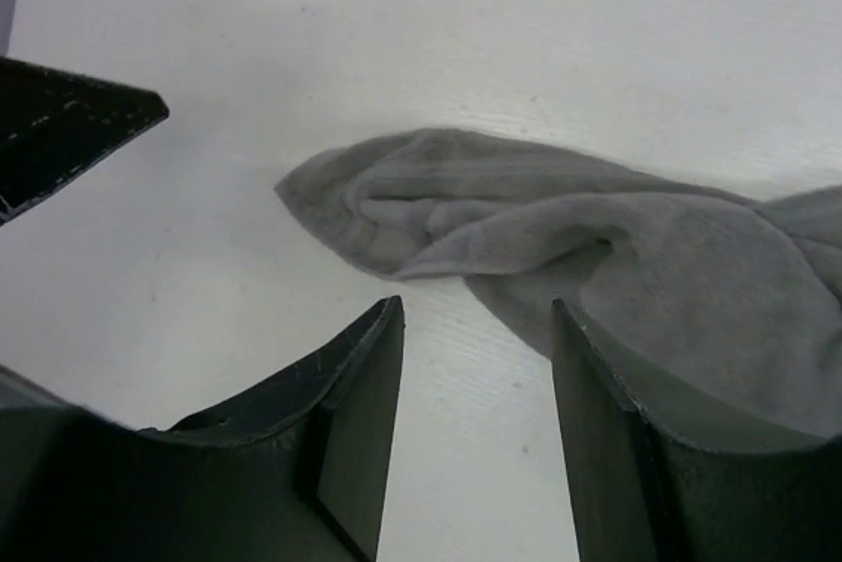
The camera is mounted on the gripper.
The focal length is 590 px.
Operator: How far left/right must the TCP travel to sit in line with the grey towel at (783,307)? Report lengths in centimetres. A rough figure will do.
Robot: Around 12 centimetres to the right.
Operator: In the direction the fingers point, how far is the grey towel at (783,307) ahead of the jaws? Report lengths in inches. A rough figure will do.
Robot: 2 inches in the pointing direction.
